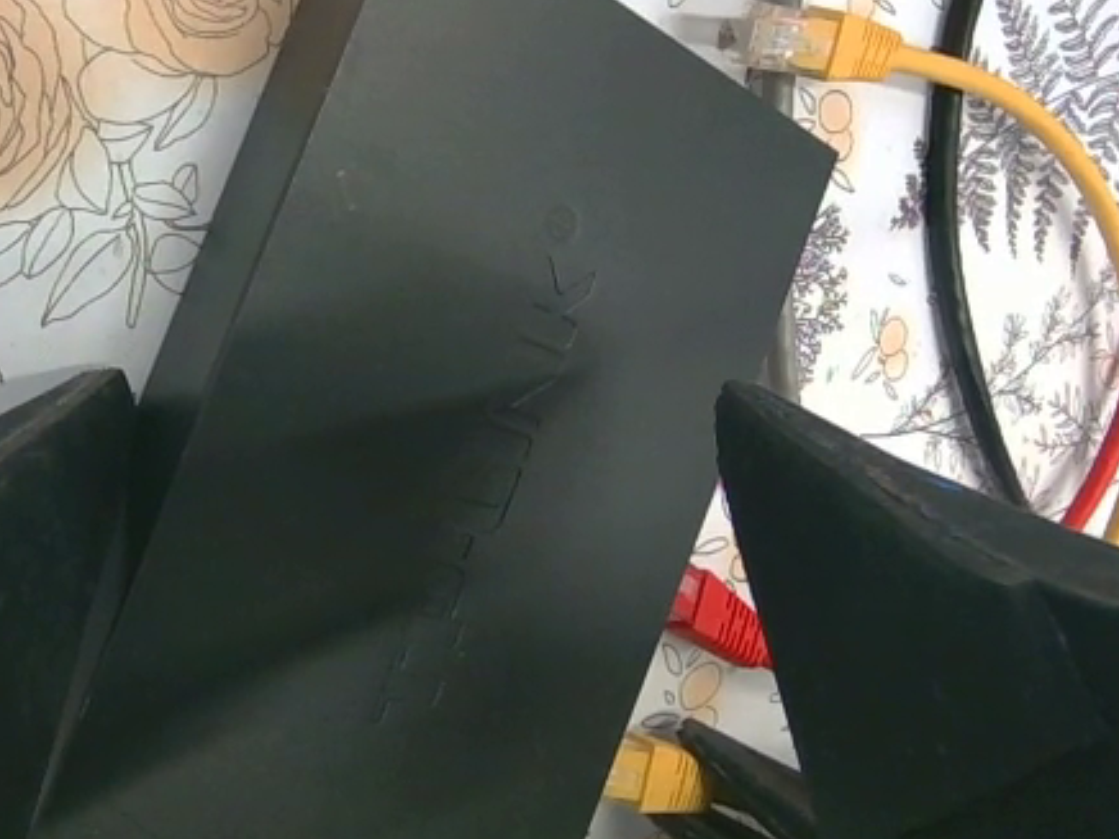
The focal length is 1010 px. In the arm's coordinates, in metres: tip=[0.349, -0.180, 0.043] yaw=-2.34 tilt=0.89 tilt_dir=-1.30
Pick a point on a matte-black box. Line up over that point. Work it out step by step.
Matte-black box: pixel (509, 232)
Where the gripper would land: (419, 402)
Gap right in the picture: about 0.010 m
Gap up in the picture: about 0.025 m
Picture right, in the arm's axes = (cos(yaw), sin(yaw)) = (cos(-2.34), sin(-2.34)) = (-0.696, -0.718)
Picture up, in the arm's axes = (-sin(yaw), cos(yaw)) = (0.718, -0.696)
Move = gap right * picture right + gap up * picture up = 0.010 * (-0.696, -0.718) + 0.025 * (0.718, -0.696) = (0.011, -0.025) m
Target = tip + move = (0.349, -0.180) + (0.011, -0.025) = (0.360, -0.205) m
Distance to move = sqrt(0.011^2 + (-0.025)^2) = 0.027 m
Lined up to begin with (within 0.02 m)? 0.027 >= 0.02, so no
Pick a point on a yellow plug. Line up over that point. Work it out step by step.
Yellow plug: pixel (658, 778)
Where the gripper would land: (419, 402)
Gap right in the picture: about 0.061 m
Gap up in the picture: about -0.089 m
Picture right, in the arm's axes = (cos(yaw), sin(yaw)) = (cos(-2.34), sin(-2.34)) = (-0.696, -0.718)
Picture up, in the arm's axes = (-sin(yaw), cos(yaw)) = (0.718, -0.696)
Move = gap right * picture right + gap up * picture up = 0.061 * (-0.696, -0.718) + (-0.089) * (0.718, -0.696) = (-0.106, 0.018) m
Target = tip + move = (0.349, -0.180) + (-0.106, 0.018) = (0.243, -0.162) m
Distance to move = sqrt((-0.106)^2 + 0.018^2) = 0.108 m
Lined up to begin with (within 0.02 m)? 0.108 >= 0.02, so no
